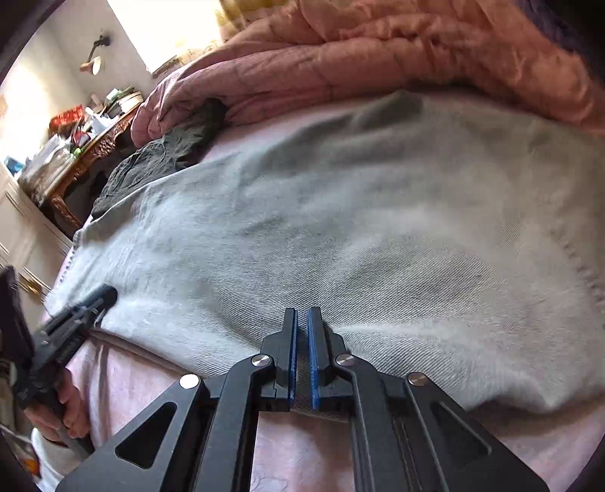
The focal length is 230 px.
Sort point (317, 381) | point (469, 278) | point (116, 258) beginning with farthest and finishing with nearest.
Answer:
point (116, 258) > point (469, 278) > point (317, 381)

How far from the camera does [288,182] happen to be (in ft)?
0.603

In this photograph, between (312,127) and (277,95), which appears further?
(277,95)

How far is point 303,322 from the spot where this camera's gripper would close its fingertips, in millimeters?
13

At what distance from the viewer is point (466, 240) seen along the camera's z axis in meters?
0.104

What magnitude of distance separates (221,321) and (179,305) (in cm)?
4.6

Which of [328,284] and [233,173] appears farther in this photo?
[233,173]

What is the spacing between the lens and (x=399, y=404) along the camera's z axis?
0.061 metres

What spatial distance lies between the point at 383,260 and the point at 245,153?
7.09 inches

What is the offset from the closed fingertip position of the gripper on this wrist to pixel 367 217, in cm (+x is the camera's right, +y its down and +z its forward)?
(4.0, -6.0, 1.1)

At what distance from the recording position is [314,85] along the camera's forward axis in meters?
0.284

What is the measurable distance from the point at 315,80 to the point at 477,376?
37.9 centimetres

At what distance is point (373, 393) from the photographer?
6.0 cm

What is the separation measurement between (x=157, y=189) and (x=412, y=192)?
28.2cm

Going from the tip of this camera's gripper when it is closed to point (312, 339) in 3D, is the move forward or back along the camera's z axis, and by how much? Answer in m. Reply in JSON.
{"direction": "back", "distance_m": 0.037}

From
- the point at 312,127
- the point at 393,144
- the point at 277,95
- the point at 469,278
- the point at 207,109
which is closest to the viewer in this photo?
the point at 469,278

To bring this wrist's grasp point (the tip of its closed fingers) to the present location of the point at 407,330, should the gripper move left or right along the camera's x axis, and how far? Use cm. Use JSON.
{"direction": "right", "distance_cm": 4.6}

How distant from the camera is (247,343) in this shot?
0.118 metres

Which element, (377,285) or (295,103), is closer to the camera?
(377,285)

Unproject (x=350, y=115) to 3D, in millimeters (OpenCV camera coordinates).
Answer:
(49, -141, 201)

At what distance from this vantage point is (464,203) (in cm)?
11.6

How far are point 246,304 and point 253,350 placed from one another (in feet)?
0.095

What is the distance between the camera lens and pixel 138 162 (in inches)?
15.26

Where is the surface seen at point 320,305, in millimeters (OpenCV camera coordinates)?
(10, 26, 120)

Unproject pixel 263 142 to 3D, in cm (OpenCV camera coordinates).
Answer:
(-5.3, -15.3, 28.5)

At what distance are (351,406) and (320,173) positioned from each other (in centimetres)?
16.4

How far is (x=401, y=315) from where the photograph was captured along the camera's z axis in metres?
0.100
